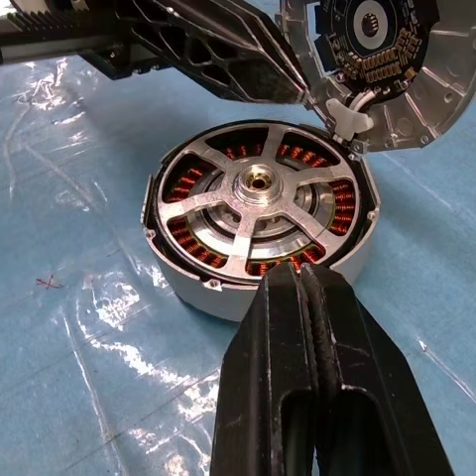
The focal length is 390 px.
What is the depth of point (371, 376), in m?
0.062
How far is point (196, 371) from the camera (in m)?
0.158
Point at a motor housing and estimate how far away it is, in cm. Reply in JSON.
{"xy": [256, 223], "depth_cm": 14.5}
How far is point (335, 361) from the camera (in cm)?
6.3
